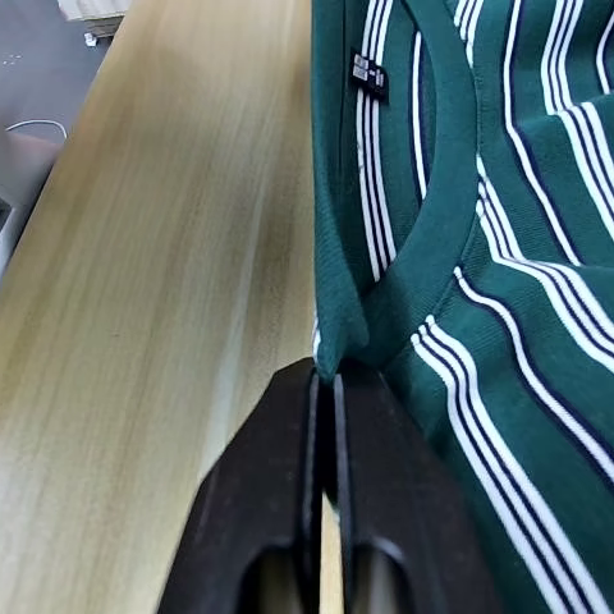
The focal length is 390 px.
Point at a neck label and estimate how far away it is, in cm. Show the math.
Position in the image: (370, 70)
Endpoints: (350, 63), (386, 87)
Apparent span = sqrt((386 - 350)^2 + (87 - 63)^2) = 43 px
Physical span ≈ 1.6 cm
Depth = focal length * physical span / apparent span = 390 * 1.6 / 43 = 14.5 cm
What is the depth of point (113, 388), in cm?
13.4
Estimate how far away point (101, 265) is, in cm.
15.5
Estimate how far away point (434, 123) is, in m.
0.14
